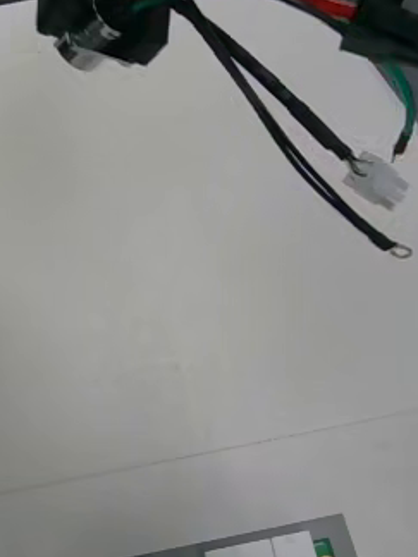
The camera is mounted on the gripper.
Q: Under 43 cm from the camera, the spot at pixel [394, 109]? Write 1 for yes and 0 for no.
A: 0
